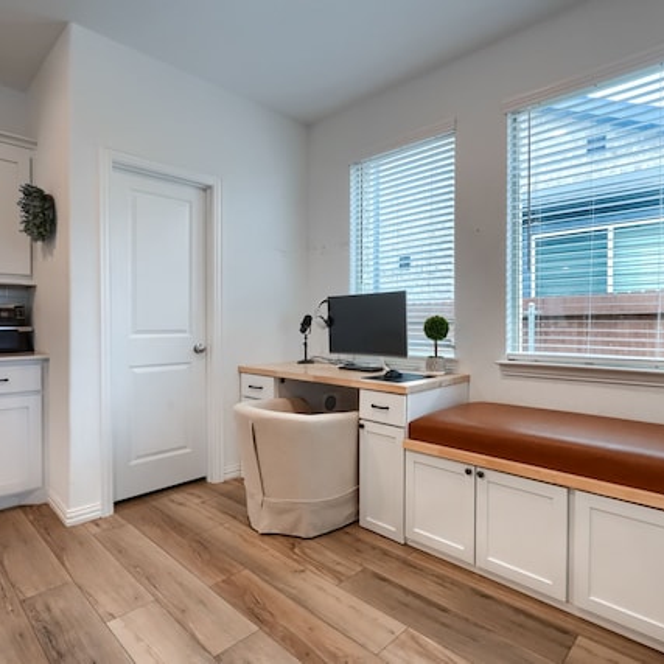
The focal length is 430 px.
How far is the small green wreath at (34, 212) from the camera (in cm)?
253.3
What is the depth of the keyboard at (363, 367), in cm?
296.6
